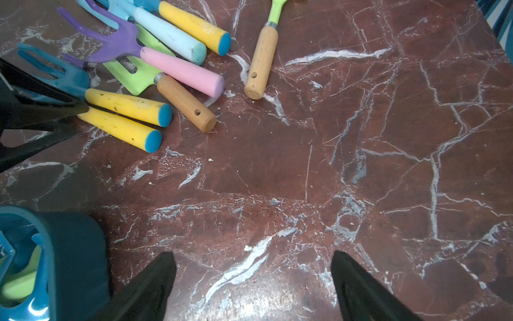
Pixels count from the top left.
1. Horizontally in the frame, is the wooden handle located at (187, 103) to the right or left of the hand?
Left
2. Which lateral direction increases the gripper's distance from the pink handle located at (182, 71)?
Right
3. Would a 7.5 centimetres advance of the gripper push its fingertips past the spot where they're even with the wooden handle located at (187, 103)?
No
